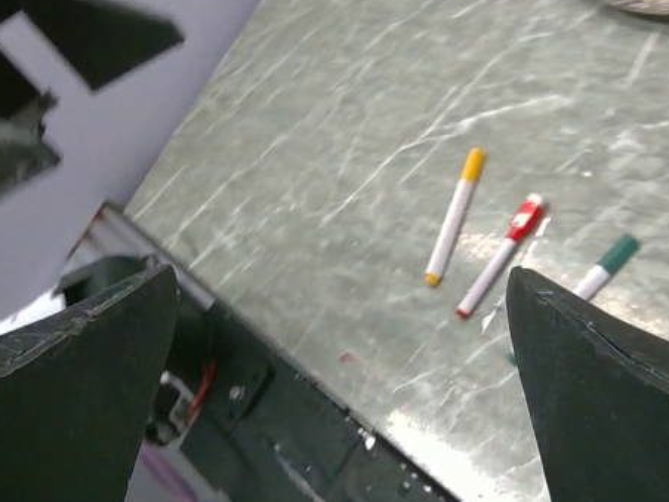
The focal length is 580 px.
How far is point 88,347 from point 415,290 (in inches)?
15.55

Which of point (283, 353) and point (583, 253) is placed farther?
point (283, 353)

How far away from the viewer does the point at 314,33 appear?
67.9 centimetres

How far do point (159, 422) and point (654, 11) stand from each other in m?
0.571

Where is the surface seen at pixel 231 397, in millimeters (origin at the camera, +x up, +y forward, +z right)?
(-130, 531, -91)

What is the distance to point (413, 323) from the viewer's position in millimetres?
477

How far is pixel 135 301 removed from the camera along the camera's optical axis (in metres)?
0.128

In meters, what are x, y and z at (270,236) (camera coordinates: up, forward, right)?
(0.016, 0.602, -0.066)

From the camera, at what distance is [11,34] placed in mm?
625

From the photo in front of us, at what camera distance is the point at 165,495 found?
1.819 feet

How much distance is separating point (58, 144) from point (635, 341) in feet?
2.439

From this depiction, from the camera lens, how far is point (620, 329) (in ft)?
0.326

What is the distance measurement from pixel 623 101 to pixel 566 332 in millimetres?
402

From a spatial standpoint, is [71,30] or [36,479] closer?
[36,479]

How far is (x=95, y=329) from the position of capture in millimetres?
110

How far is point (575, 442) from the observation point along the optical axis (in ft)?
0.342

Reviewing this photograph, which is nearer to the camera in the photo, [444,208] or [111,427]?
[111,427]
